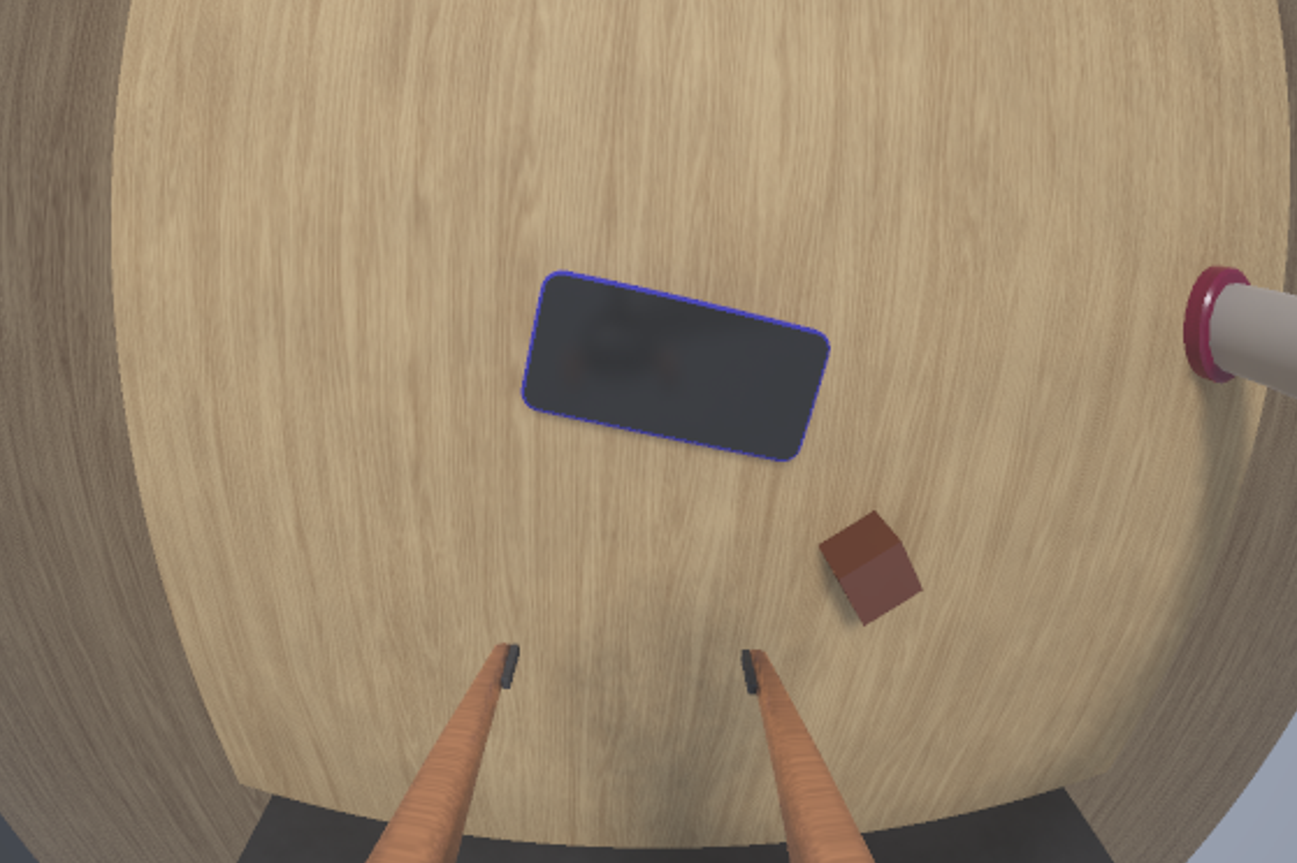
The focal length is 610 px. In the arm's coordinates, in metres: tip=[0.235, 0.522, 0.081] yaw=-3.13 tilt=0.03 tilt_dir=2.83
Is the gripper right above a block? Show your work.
Block: at (871, 567)
Where the gripper would land: (625, 458)
Gap right in the image ≈ 0.137 m
Gap up in the image ≈ -0.050 m
Image right, in the arm's axes = (cos(yaw), sin(yaw)) = (cos(-3.13), sin(-3.13)) = (-1.000, -0.012)
Image up, in the arm's axes = (-sin(yaw), cos(yaw)) = (0.012, -1.000)
Move = gap right · image right + gap up · image up = 0.137 · (-1.000, -0.012) + (-0.050) · (0.012, -1.000) = (-0.138, 0.048) m
Target = tip + move = (0.235, 0.522) + (-0.138, 0.048) = (0.097, 0.570) m
Distance to move = √((-0.138)² + 0.048²) = 0.146 m
Lined up (within 0.02 m)? 0.146 ≥ 0.02, so no
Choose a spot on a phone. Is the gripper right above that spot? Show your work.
Phone: at (671, 367)
Where the gripper would land: (625, 458)
Gap right in the image ≈ 0.024 m
Gap up in the image ≈ 0.054 m
Image right, in the arm's axes = (cos(yaw), sin(yaw)) = (cos(-3.13), sin(-3.13)) = (-1.000, -0.012)
Image up, in the arm's axes = (-sin(yaw), cos(yaw)) = (0.012, -1.000)
Move = gap right · image right + gap up · image up = 0.024 · (-1.000, -0.012) + 0.054 · (0.012, -1.000) = (-0.023, -0.054) m
Target = tip + move = (0.235, 0.522) + (-0.023, -0.054) = (0.212, 0.468) m
Distance to move = √((-0.023)² + (-0.054)²) = 0.059 m
Lined up (within 0.02 m)? 0.059 ≥ 0.02, so no
